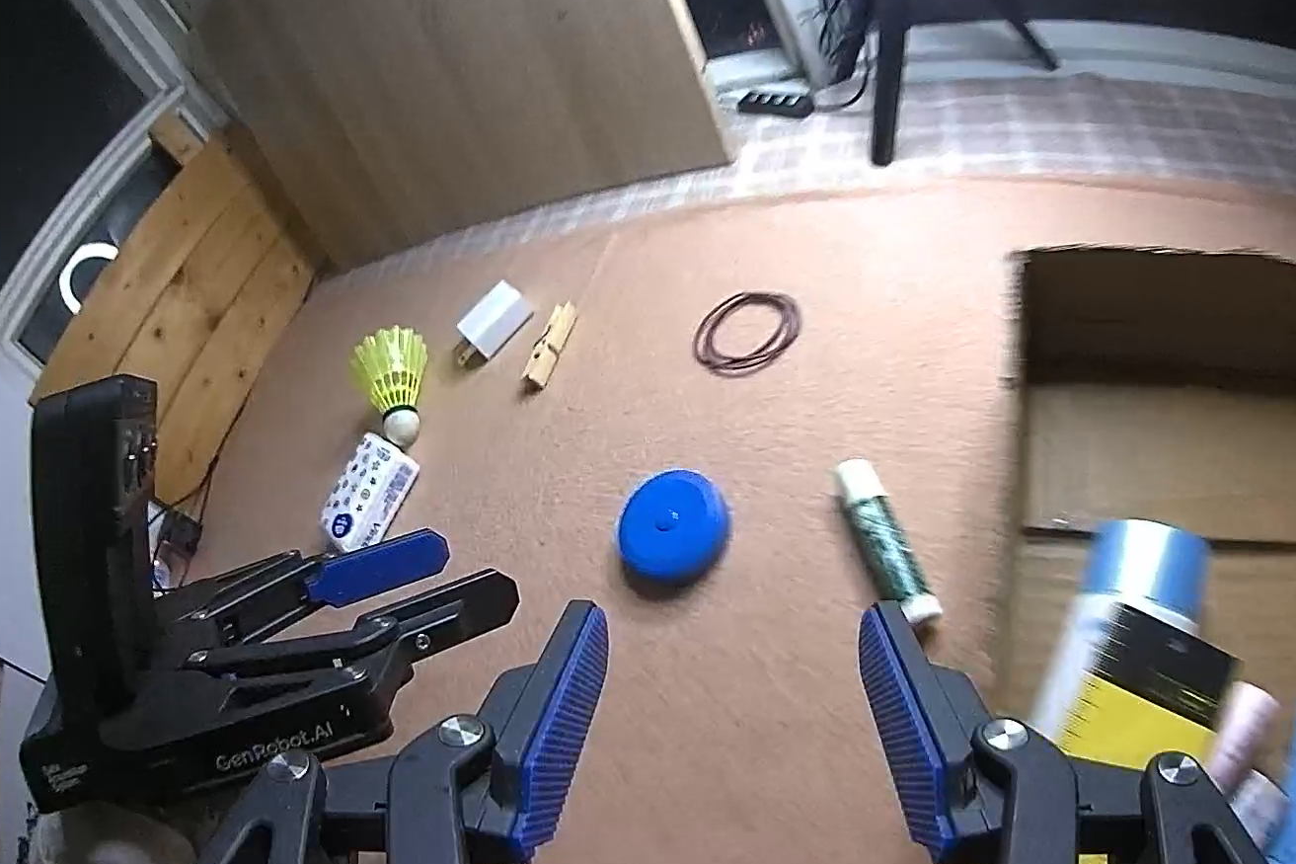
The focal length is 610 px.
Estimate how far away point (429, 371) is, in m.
0.42
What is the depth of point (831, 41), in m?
0.38
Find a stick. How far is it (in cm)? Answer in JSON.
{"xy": [878, 539], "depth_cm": 22.0}
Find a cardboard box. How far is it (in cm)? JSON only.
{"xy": [1181, 443], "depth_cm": 19.5}
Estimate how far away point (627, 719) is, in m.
0.23
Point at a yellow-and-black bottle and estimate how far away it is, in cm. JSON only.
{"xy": [1130, 650], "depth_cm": 14.6}
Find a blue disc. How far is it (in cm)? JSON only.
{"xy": [671, 524], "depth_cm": 25.7}
